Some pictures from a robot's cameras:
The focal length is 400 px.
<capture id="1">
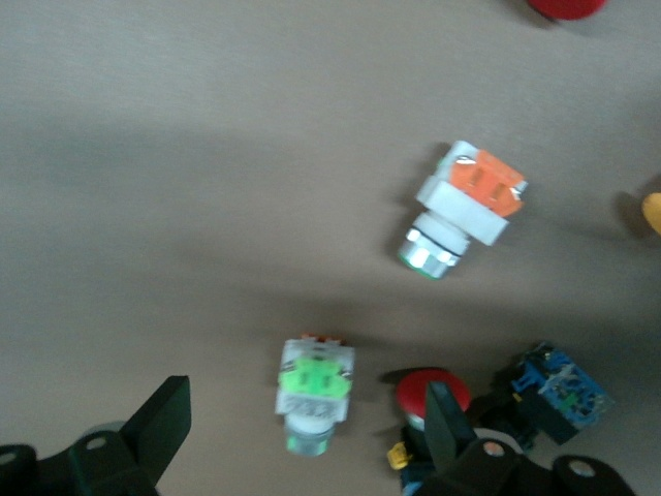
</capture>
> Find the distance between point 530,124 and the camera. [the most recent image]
About 19.6 centimeters
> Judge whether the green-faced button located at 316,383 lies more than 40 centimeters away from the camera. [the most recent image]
No
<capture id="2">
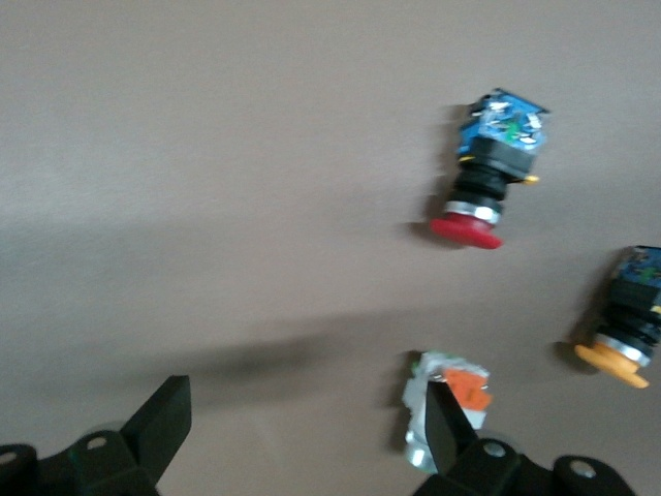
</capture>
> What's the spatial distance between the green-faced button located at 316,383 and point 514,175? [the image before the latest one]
About 13.8 centimeters
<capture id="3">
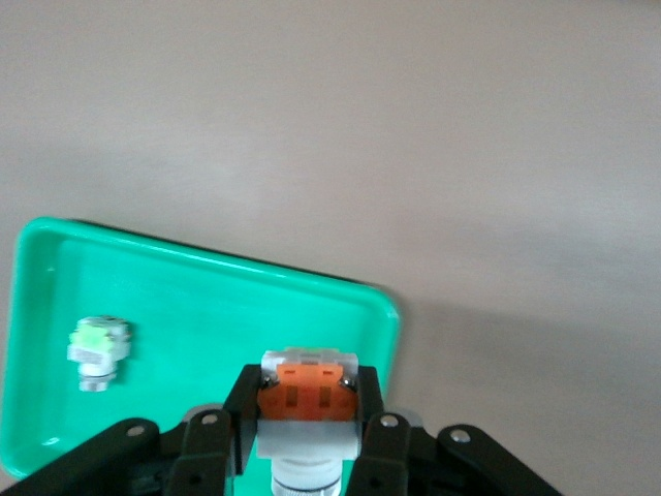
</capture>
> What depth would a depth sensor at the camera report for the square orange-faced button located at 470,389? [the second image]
About 21.7 centimeters
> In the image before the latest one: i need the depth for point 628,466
About 27.0 centimeters
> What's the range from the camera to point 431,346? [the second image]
About 24.2 centimeters
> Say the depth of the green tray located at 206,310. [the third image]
About 36.0 centimeters
